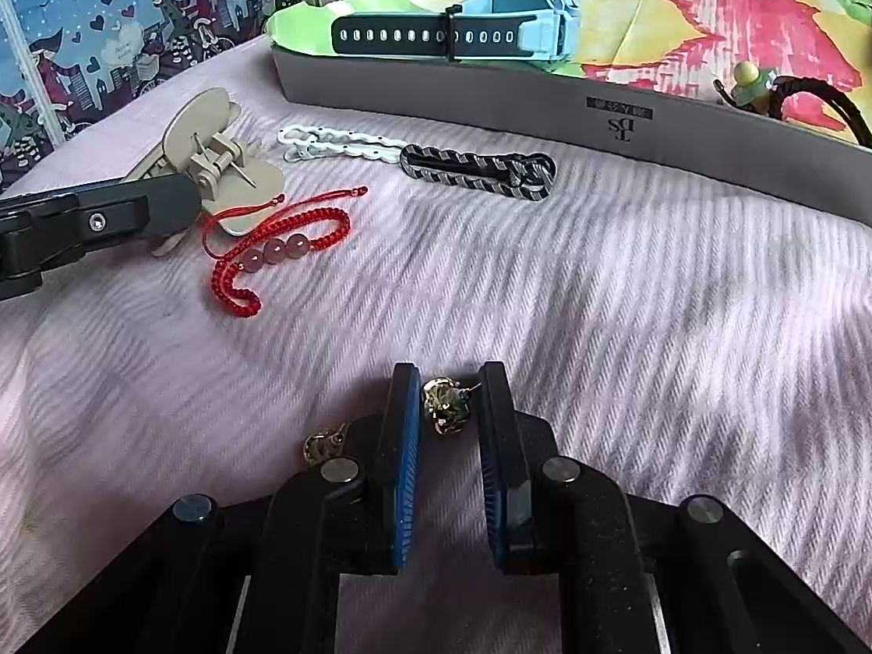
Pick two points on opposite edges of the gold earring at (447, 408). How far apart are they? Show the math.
Actual span ≈ 1.4 cm
Opposite edges: (445, 434), (450, 378)
Span in the image = √((450 − 445)² + (434 − 378)²) = 56 px
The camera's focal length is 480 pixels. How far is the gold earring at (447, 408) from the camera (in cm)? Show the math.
Distance from the camera = focal length × actual span / span in the image = 480 × 1.4 / 56 = 12.0 cm
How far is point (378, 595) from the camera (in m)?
0.084
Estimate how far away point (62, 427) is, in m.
0.107
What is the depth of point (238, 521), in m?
0.067
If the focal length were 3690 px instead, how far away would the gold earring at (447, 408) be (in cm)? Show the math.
Distance from the camera = focal length × actual span / span in the image = 3690 × 1.4 / 56 = 92.2 cm
